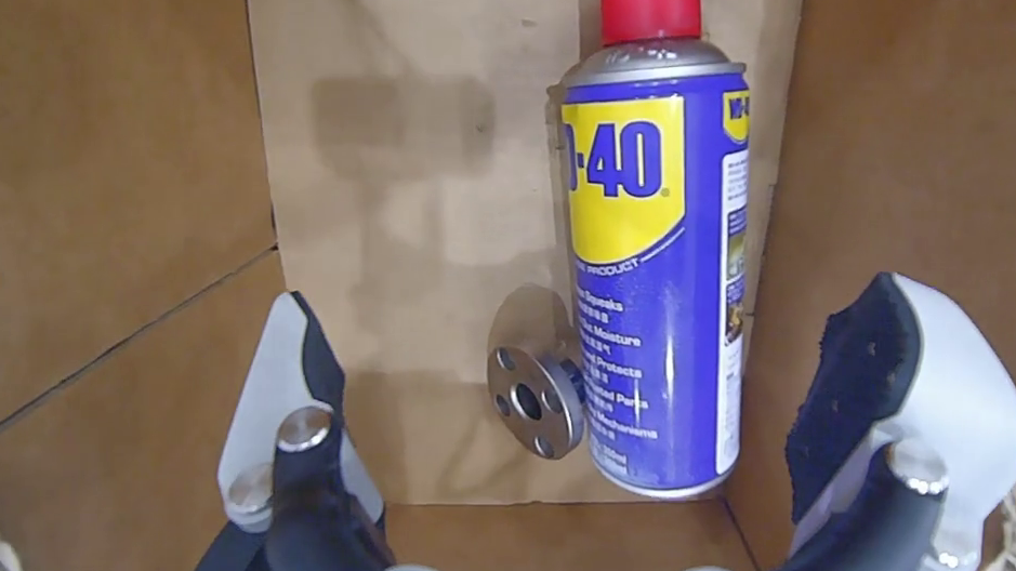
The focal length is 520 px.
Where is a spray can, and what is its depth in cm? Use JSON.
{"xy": [655, 111], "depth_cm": 15.4}
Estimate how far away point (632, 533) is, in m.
0.264
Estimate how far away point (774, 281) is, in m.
0.235
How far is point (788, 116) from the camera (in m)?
0.221
